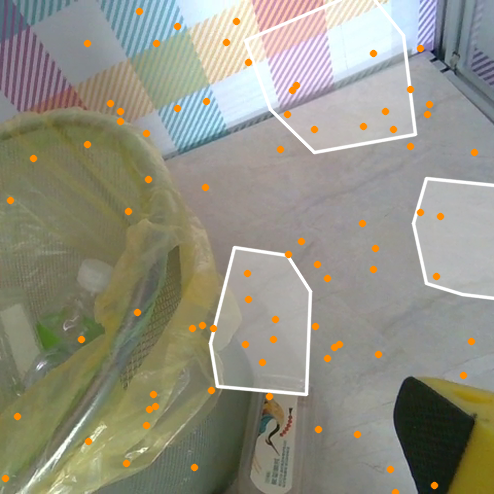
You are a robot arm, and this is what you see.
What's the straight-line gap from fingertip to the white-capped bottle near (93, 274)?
28.2 centimetres.

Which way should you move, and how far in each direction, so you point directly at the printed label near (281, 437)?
Adjust 7.1 centimetres right and 20.0 centimetres down.

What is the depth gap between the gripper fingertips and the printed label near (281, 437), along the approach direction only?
15.0 centimetres ahead.

